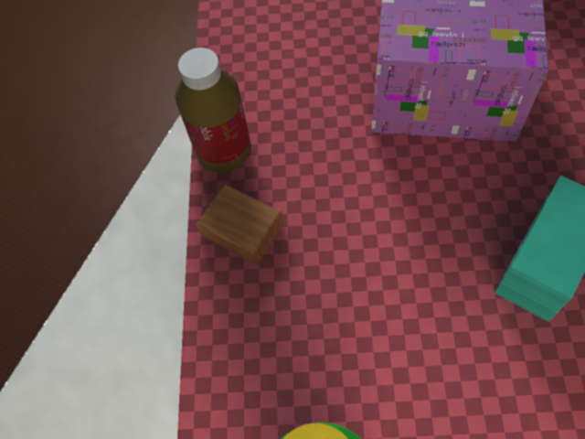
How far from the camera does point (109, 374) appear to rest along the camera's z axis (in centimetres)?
46.9

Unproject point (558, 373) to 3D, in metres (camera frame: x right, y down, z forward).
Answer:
(0.195, 0.113, 0.447)

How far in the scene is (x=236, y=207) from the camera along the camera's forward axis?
0.50 metres

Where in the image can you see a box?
[459,67]

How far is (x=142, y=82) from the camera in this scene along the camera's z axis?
1.73 metres

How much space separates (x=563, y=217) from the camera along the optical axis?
1.469 ft

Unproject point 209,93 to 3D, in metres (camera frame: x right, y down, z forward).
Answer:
(-0.063, -0.096, 0.466)

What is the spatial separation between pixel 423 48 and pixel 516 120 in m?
0.11

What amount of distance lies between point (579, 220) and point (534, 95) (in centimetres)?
10.8

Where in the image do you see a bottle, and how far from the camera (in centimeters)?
(212,112), 47.3 centimeters

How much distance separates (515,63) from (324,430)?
34.7 cm

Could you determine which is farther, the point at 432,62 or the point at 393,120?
the point at 393,120

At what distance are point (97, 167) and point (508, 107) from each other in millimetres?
1304

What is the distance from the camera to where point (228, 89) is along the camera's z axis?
0.48 metres

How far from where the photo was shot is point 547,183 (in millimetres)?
520

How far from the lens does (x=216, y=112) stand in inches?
18.67

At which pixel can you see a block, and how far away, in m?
[240, 223], 0.494 m

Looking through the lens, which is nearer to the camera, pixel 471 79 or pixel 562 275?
pixel 562 275

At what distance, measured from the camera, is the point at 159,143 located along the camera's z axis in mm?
1629

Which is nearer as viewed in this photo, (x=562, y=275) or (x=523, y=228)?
(x=562, y=275)
